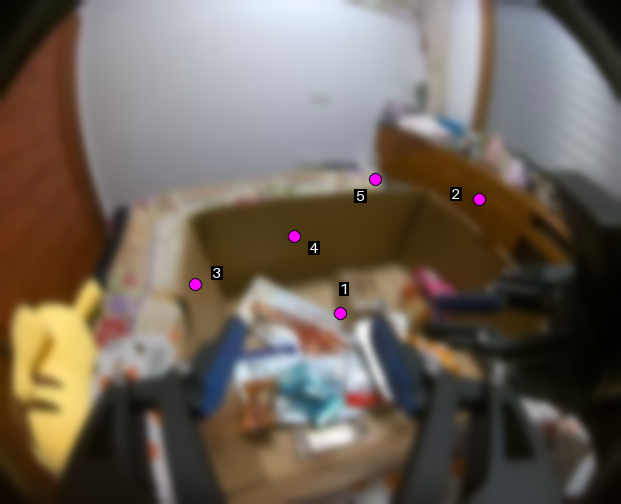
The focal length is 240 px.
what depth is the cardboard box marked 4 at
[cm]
about 27.1 centimeters
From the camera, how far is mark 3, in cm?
about 17.4 centimeters
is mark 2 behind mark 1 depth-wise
yes
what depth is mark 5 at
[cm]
about 130.4 centimeters
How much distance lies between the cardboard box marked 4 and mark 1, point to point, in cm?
about 10.8 centimeters
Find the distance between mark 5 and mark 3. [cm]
about 131.7 centimeters
